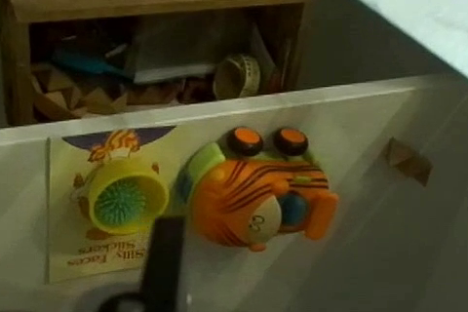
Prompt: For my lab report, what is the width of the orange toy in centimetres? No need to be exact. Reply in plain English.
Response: For the orange toy, the width is 11 cm.

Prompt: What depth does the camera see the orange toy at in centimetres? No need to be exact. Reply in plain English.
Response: The orange toy lies at roughly 53 cm from the camera.

